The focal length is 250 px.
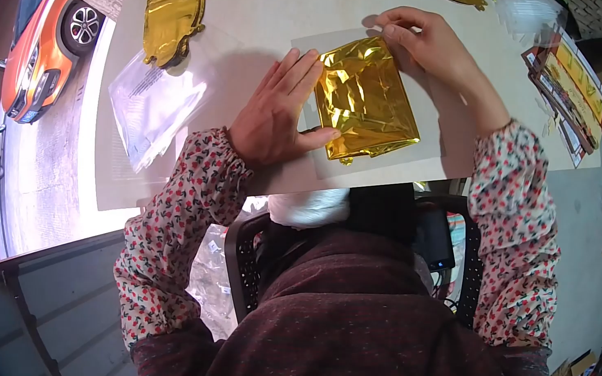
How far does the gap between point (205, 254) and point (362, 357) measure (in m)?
1.20

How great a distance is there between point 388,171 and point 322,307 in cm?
18.0

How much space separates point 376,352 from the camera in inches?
8.23

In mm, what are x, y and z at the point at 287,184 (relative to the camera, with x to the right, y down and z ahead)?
(-16, -4, 304)

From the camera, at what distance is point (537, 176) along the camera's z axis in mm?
179

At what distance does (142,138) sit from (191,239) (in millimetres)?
191

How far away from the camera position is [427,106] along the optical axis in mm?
275

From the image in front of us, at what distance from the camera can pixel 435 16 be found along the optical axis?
0.644 feet

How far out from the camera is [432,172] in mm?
280

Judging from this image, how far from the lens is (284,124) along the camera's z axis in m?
0.26

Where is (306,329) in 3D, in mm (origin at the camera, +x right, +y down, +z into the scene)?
(2, 152, 240)

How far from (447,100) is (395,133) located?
92 mm

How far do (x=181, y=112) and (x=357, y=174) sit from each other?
0.26 metres

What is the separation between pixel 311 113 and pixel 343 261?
0.22 m

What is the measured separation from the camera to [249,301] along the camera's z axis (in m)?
0.48

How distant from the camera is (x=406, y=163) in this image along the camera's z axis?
28.5cm

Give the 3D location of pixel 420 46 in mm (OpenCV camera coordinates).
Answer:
(121, -153, 214)

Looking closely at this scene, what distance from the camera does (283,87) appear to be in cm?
27.1
